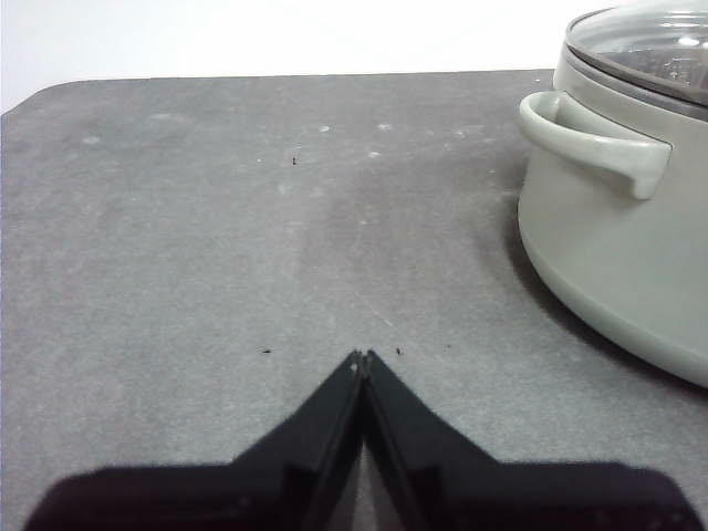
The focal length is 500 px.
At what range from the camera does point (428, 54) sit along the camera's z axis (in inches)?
27.79

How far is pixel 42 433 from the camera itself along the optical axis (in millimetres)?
233

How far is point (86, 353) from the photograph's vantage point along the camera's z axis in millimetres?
273

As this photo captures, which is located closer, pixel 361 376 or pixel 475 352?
pixel 361 376

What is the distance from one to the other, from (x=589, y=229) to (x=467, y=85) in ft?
1.529

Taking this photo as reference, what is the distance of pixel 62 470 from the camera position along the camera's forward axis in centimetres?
21.8

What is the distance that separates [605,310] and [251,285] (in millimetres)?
204

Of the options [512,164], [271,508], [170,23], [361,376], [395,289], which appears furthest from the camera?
[170,23]

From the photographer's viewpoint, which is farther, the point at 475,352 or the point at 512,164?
the point at 512,164

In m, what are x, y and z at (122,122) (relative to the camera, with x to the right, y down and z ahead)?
(-0.265, -0.159, 0.557)

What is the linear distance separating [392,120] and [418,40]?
0.205 m

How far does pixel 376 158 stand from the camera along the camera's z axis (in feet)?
1.564

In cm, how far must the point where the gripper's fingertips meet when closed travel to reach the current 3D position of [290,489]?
7.6

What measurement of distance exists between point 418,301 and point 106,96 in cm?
53.1

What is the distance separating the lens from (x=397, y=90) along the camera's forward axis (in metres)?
0.646

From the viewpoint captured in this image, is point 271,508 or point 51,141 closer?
point 271,508

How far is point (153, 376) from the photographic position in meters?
0.260

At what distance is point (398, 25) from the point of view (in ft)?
2.237

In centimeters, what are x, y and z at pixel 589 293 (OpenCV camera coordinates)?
(11.5, 1.4, 25.6)

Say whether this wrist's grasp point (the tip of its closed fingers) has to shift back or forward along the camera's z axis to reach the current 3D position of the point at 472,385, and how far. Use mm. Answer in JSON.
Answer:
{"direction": "forward", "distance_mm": 122}

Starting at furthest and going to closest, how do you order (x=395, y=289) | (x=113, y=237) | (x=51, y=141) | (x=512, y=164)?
(x=51, y=141), (x=512, y=164), (x=113, y=237), (x=395, y=289)

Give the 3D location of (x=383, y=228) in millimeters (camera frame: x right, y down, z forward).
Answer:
(16, -28, 376)

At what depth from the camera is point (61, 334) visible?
11.21 inches

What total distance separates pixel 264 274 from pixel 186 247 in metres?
0.068

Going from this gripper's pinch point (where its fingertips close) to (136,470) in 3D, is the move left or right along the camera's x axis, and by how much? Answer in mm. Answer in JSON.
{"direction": "left", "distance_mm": 25}

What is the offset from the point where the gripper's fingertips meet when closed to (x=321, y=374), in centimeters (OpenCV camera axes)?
(-2.1, 2.9, 12.8)
